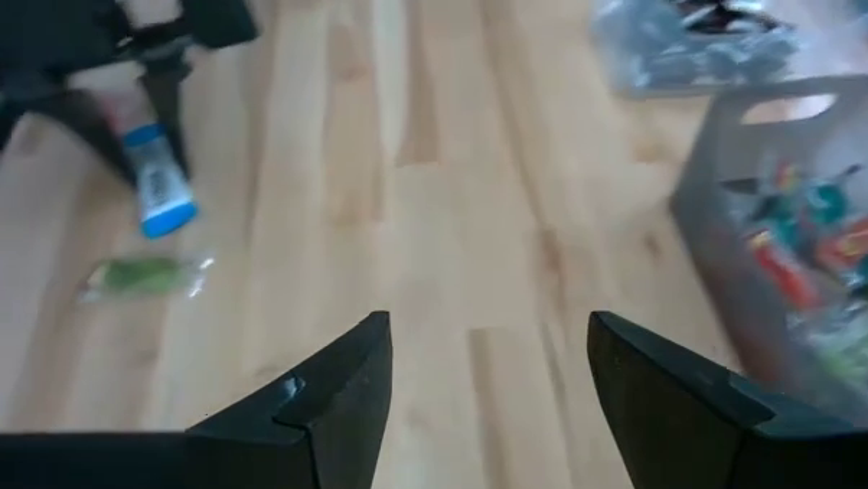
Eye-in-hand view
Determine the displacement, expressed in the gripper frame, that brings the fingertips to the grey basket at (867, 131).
You'd move 248 millimeters to the right, 26 millimeters up and 209 millimeters forward.
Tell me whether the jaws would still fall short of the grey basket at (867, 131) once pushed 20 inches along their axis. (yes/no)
no
